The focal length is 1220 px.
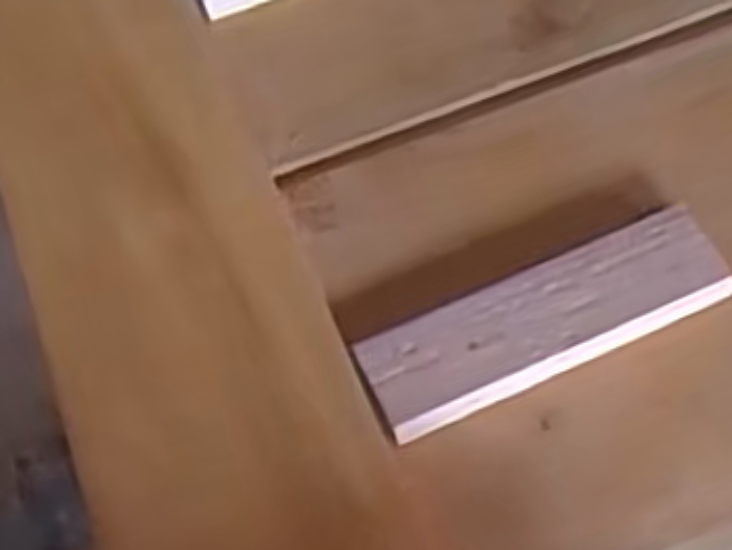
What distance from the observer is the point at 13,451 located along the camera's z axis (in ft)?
5.182

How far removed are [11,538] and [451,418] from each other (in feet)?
3.779

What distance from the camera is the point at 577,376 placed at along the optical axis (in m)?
0.491

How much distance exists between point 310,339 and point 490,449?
0.296ft

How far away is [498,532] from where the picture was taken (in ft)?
1.513

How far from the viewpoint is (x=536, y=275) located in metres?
0.508

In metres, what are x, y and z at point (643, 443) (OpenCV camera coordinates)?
(0.110, 0.067, 0.471)

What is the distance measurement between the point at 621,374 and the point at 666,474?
0.158 feet

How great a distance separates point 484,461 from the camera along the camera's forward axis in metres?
0.479

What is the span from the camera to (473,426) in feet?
1.598

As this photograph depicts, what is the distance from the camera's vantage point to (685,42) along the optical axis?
58.5 centimetres

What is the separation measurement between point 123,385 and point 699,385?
0.235m

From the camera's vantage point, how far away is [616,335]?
491mm

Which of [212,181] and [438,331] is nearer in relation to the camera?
[438,331]

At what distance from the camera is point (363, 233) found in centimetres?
54.8

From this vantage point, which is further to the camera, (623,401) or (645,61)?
(645,61)

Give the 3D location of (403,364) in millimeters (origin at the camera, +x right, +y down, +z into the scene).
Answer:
(15, 36, 493)

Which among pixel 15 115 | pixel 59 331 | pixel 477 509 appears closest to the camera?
pixel 477 509

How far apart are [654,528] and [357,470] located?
0.118 metres

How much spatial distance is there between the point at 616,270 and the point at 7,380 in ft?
4.351

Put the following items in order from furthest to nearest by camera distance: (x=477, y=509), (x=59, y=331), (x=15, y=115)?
1. (x=15, y=115)
2. (x=59, y=331)
3. (x=477, y=509)

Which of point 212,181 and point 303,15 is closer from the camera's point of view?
point 212,181

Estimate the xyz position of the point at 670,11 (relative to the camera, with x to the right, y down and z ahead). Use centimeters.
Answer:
(15.2, -13.2, 59.8)
